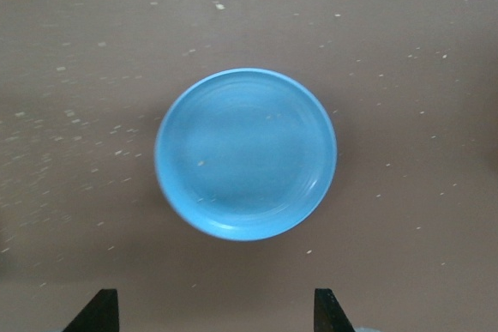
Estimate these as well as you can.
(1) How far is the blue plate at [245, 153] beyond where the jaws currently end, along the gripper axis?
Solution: roughly 22.4 cm
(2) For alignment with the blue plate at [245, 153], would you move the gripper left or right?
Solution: right
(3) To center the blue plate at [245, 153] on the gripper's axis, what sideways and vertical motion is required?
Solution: right: 1.8 cm, up: 6.2 cm
